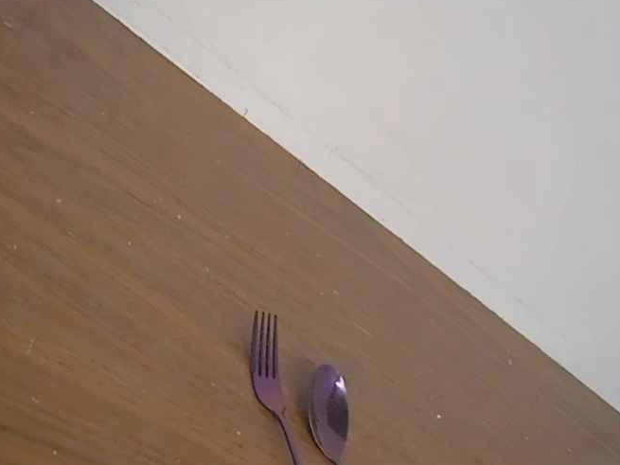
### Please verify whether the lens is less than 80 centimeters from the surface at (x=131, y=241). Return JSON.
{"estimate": true}

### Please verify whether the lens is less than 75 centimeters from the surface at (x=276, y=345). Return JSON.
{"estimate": true}

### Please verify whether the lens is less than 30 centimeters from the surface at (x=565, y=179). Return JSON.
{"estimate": false}

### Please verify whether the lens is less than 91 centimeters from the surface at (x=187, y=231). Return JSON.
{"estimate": true}

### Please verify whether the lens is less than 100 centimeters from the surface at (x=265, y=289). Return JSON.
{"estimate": true}

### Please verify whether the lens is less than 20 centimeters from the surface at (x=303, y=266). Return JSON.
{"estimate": false}

